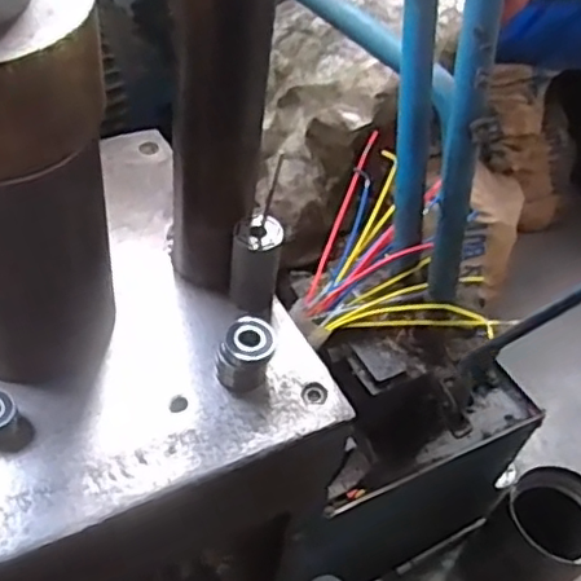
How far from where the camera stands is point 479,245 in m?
1.139

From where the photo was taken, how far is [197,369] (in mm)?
561

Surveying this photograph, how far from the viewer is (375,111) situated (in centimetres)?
76.1

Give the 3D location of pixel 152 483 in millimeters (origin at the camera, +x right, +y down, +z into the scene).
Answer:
(-97, 135, 496)

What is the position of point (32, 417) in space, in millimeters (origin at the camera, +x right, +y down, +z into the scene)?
(-186, 92, 514)

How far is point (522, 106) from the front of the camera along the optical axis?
117.9 centimetres

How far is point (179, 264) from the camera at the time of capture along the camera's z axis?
62.1 centimetres

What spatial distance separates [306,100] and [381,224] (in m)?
0.173

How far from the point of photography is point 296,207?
788 mm

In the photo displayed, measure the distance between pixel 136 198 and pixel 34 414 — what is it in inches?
9.66

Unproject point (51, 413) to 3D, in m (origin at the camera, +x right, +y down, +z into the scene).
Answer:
(-0.174, 0.090, 0.520)

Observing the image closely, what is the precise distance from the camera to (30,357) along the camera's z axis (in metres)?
0.515

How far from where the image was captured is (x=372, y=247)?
2.344ft

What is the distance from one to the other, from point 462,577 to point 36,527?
65.5cm

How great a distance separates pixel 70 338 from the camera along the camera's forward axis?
0.527 m
